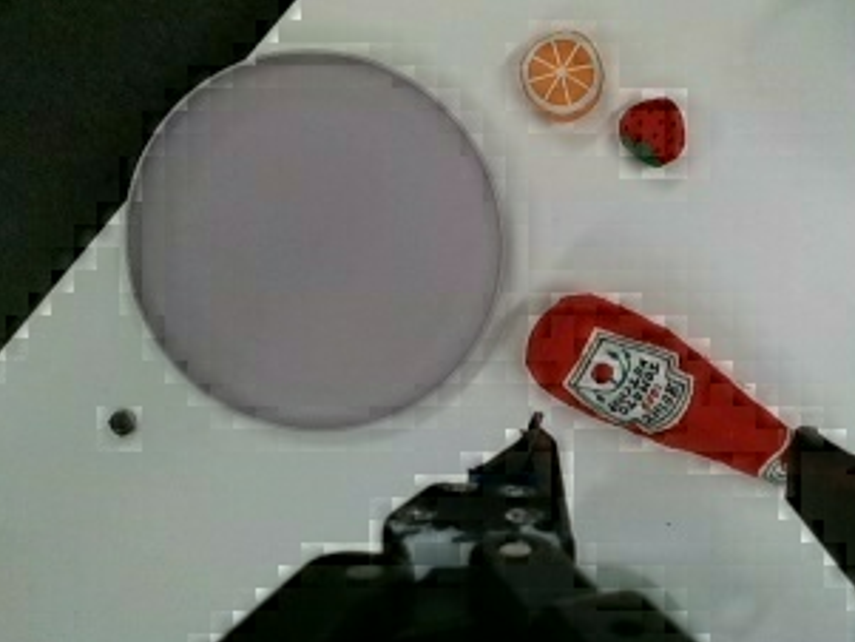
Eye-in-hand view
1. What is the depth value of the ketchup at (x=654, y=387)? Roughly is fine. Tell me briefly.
0.54 m from the camera.
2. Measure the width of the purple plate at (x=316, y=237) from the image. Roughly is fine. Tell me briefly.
About 0.23 m.
